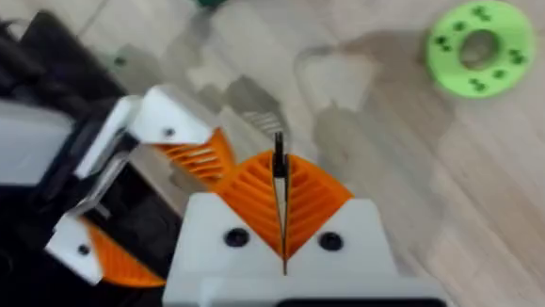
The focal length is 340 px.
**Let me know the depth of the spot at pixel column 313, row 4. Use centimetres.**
I'd estimate 35.7 cm.

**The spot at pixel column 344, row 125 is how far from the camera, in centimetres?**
38.6 cm, roughly.

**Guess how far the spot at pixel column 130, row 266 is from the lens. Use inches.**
Maybe 11.2 in.

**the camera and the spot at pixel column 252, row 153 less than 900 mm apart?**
yes

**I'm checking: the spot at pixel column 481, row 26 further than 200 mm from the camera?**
yes

